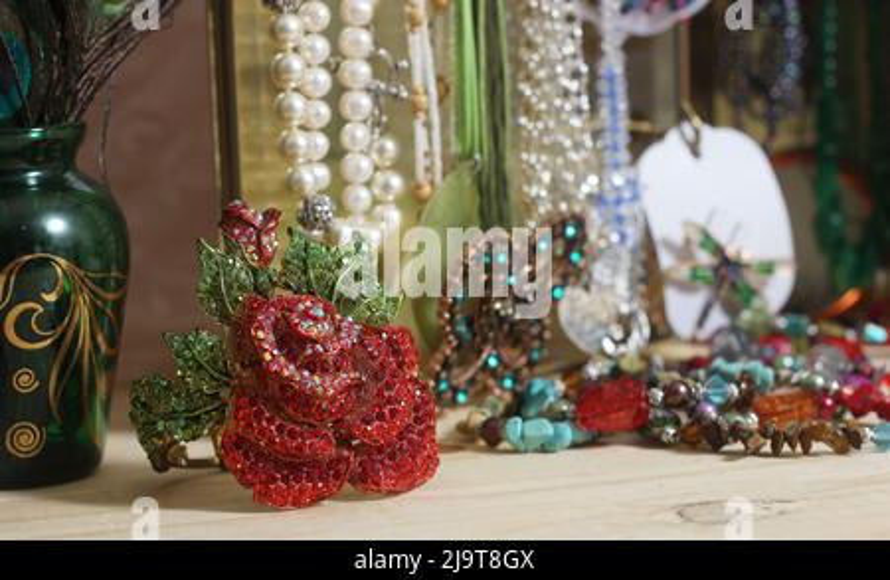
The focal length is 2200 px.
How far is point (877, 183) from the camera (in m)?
0.70
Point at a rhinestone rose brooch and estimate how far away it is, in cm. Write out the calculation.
Pixel: (289, 373)
Opposite edges: (198, 254), (412, 487)
Apparent size = √((412 - 198)² + (487 - 254)²) = 316 px
Real size ≈ 7.0 cm
Distance = focal length × real size / apparent size = 2200 × 7.0 / 316 = 48.7 cm
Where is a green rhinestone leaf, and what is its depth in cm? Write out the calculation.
Pixel: (335, 278)
Opposite edges: (287, 248), (396, 315)
Apparent size = √((396 - 287)² + (315 - 248)²) = 128 px
Real size ≈ 2.9 cm
Distance = focal length × real size / apparent size = 2200 × 2.9 / 128 = 49.8 cm
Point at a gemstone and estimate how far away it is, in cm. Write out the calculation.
Pixel: (614, 406)
Opposite edges: (576, 410), (647, 400)
Apparent size = √((647 - 576)² + (410 - 400)²) = 72 px
Real size ≈ 1.8 cm
Distance = focal length × real size / apparent size = 2200 × 1.8 / 72 = 55.0 cm
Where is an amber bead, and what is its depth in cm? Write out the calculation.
Pixel: (788, 406)
Opposite edges: (754, 408), (817, 404)
Apparent size = √((817 - 754)² + (408 - 404)²) = 63 px
Real size ≈ 1.6 cm
Distance = focal length × real size / apparent size = 2200 × 1.6 / 63 = 55.9 cm
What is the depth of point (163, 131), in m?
0.64
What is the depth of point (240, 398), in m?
0.48
